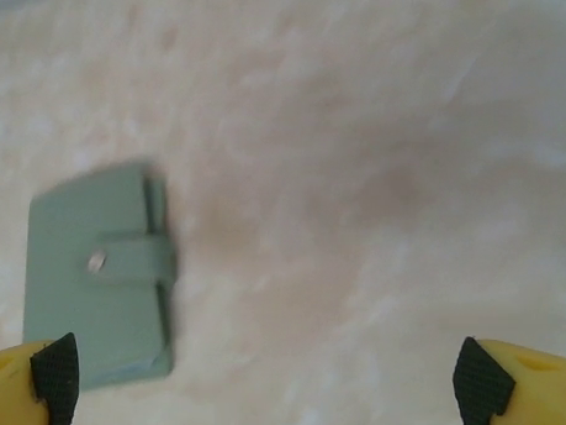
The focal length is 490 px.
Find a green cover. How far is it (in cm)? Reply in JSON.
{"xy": [101, 267], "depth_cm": 25.8}
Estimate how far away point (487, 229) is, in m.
0.209
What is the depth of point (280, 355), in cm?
21.4
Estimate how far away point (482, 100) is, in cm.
23.3
